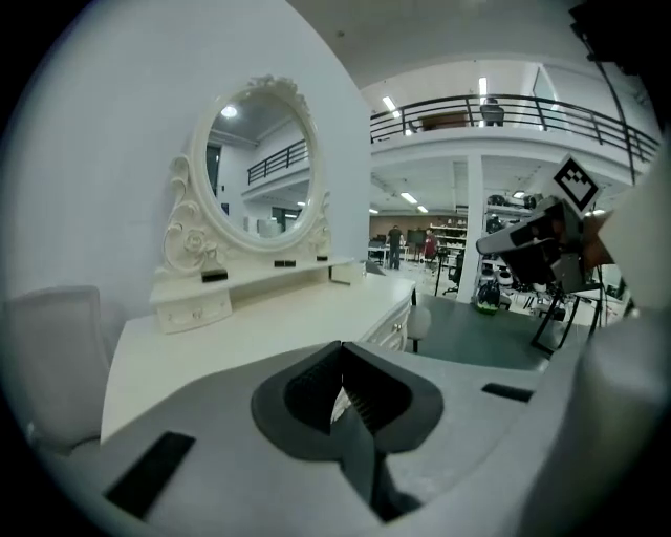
camera distance the spot at <238, 209> minus the spot at <290, 320>: 3.4 inches.
the spot at <220, 210> depth value: 15.3 inches.
nearer to lens (the spot at <470, 333> / the spot at <479, 267>): The spot at <470, 333>.
the spot at <261, 300> distance from viewpoint: 18.5 inches.
the spot at <332, 152> distance to camera: 29.1 inches.
estimated 3D distance, the spot at <470, 333> to the spot at <220, 210>: 92.5 inches.
true distance the spot at <261, 300> to the spot at <332, 152>: 31.3 inches.
